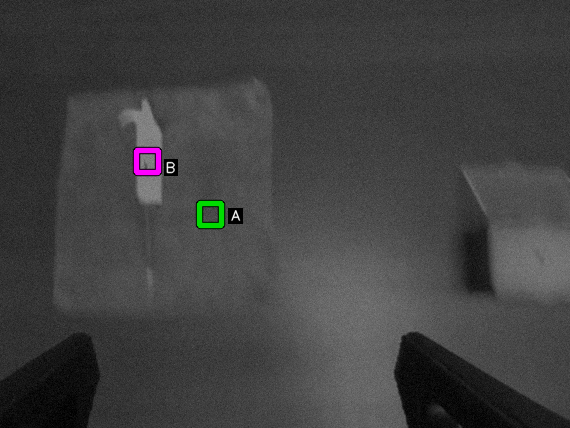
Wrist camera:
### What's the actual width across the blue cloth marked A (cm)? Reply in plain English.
The width across the blue cloth marked A works out to 29.6 cm.

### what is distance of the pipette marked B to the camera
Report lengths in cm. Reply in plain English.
The camera depth at the pipette marked B is 51.1 cm.

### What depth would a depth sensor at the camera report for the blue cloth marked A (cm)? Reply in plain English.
The z-distance from the camera to the blue cloth marked A is 51.4 cm.

